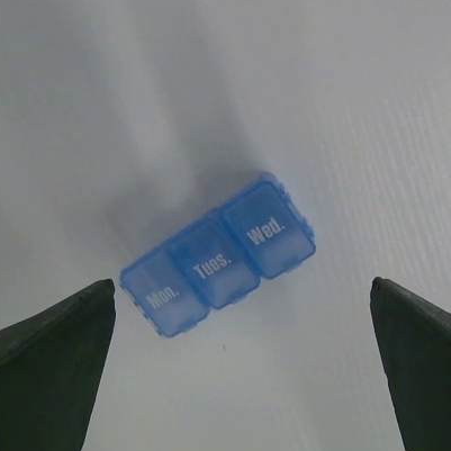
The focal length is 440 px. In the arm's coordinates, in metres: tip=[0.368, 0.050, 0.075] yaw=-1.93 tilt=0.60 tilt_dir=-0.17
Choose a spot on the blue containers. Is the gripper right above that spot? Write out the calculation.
Blue containers: pixel (218, 256)
Spot straight below the gripper: (255, 250)
Gap right in the image ≈ -0.016 m
Gap up in the image ≈ -0.004 m
Image right, in the arm's axes = (cos(yaw), sin(yaw)) = (cos(-1.93), sin(-1.93)) = (-0.352, -0.936)
Image up, in the arm's axes = (-sin(yaw), cos(yaw)) = (0.936, -0.352)
Move = gap right × image right + gap up × image up = -0.016 × (-0.352, -0.936) + (-0.004) × (0.936, -0.352) = (0.002, 0.016) m
New position = tip + move = (0.368, 0.050) + (0.002, 0.016) = (0.370, 0.066) m
Distance to move = √(0.002² + 0.016²) = 0.016 m
Lined up (within 0.02 m)? 0.016 < 0.02, so yes
